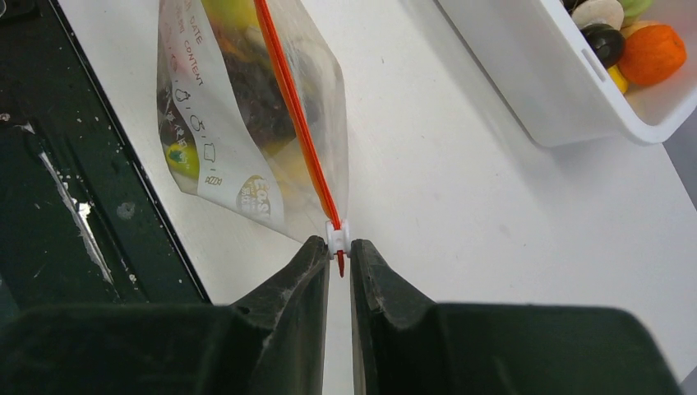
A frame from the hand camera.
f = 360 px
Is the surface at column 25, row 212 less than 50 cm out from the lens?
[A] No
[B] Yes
B
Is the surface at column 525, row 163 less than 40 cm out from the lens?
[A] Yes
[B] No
B
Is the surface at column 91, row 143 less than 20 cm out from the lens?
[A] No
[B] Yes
A
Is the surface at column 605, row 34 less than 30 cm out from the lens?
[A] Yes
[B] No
B
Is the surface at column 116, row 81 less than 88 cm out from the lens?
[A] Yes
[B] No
A
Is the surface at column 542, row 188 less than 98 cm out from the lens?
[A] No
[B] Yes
B
